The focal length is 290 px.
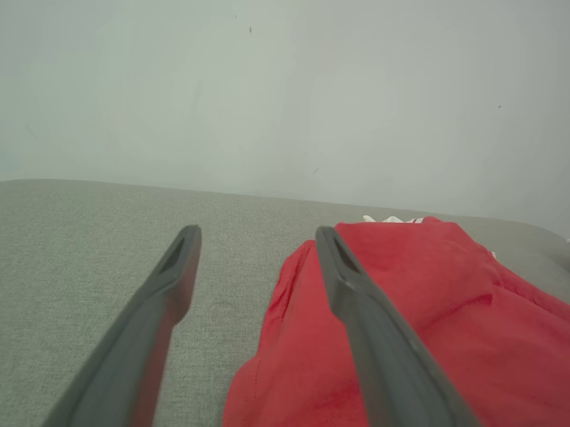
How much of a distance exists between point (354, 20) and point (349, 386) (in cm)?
58.8

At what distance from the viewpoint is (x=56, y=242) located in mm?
259

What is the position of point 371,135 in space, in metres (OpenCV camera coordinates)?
(0.182, -0.166, 0.644)

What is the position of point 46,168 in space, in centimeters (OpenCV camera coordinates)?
(-48.4, -9.4, 52.2)

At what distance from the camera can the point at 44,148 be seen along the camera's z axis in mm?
506

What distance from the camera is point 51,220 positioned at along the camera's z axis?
29.1cm

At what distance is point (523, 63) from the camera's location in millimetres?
643

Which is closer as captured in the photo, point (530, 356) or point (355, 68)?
point (530, 356)

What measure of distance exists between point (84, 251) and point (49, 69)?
42.1 centimetres

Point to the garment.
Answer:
[431, 332]

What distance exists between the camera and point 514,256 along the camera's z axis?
1.426 feet

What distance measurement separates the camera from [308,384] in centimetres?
17.0

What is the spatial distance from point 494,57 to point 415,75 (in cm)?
17.0

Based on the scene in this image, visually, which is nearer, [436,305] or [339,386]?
[339,386]

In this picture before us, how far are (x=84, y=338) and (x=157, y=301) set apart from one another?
0.167 m

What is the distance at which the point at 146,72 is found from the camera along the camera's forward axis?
0.497 m

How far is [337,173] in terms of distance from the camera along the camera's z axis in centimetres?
66.8

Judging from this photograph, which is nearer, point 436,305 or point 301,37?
point 436,305
